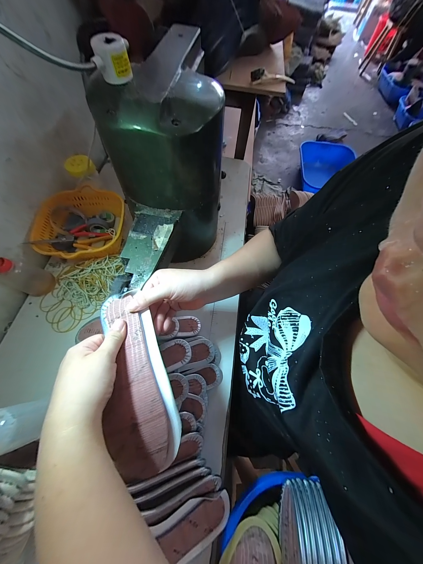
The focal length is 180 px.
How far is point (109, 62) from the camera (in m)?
0.22
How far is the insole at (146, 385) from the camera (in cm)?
23.3
